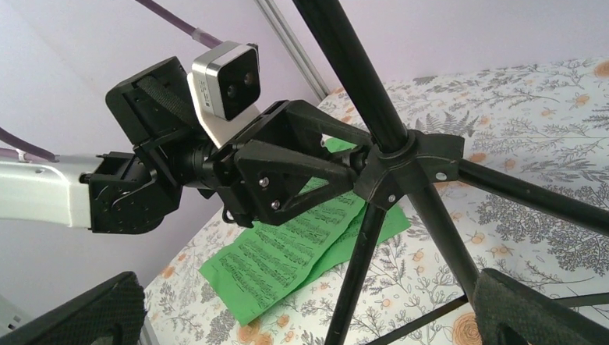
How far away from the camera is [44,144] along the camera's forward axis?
628mm

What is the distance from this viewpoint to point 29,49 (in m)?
0.598

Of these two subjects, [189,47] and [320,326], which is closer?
[320,326]

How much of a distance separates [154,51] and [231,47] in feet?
1.908

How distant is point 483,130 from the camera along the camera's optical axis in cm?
49.3

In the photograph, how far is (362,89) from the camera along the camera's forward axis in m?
0.177

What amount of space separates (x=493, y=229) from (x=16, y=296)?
32.62 inches

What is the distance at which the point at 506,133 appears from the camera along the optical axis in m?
0.463

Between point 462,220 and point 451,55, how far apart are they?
36.8cm

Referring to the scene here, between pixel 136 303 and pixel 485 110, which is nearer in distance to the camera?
pixel 136 303

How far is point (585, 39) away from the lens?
0.466m

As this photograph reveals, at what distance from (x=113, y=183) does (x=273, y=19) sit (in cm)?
68.9

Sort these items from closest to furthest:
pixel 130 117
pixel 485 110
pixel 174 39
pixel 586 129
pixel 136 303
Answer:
pixel 136 303
pixel 130 117
pixel 586 129
pixel 485 110
pixel 174 39

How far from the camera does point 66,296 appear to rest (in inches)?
27.09

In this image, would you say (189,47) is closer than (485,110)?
No

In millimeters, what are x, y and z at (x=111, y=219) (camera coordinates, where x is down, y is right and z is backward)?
(44, -181, -312)

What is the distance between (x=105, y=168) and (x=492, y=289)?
13.12 inches

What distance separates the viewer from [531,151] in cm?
41.6

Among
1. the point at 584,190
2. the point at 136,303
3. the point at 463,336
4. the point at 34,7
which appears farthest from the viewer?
the point at 34,7

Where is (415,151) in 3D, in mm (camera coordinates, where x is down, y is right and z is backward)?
(-12, 64, -194)

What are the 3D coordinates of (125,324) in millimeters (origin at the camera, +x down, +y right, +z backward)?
(40, -47, -87)

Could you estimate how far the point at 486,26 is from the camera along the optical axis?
542mm

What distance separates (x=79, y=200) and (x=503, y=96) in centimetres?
57.9
